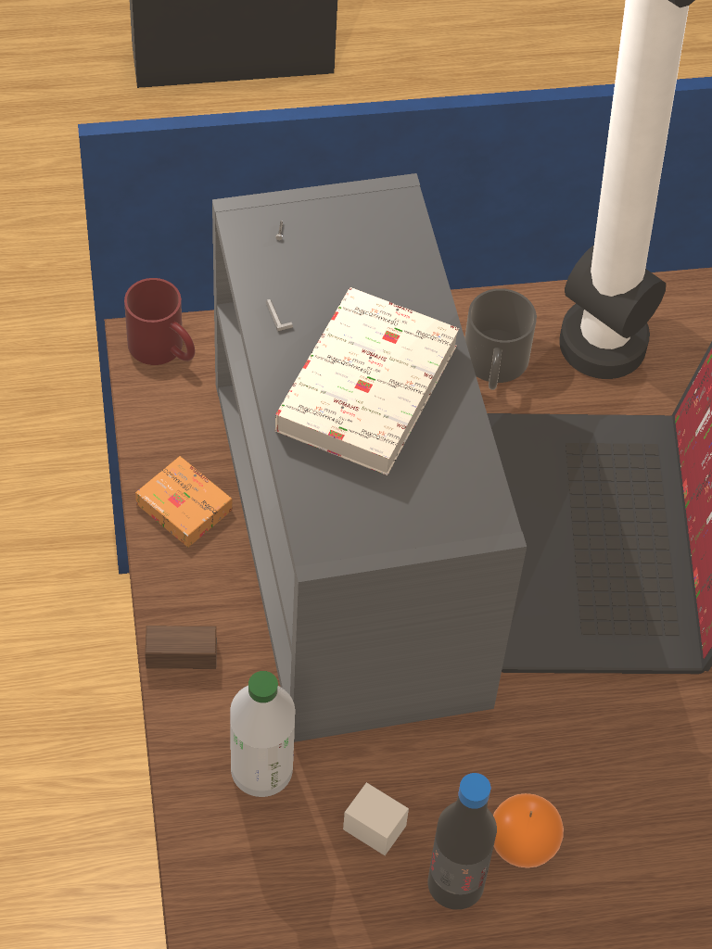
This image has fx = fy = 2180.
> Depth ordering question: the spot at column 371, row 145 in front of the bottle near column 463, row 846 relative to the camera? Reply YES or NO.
NO
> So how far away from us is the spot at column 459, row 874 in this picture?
Around 2.21 m
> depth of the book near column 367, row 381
Around 2.21 m
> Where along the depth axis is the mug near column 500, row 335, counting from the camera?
Around 2.71 m
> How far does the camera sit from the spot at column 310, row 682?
Around 2.28 m
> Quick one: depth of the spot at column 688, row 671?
Around 2.45 m
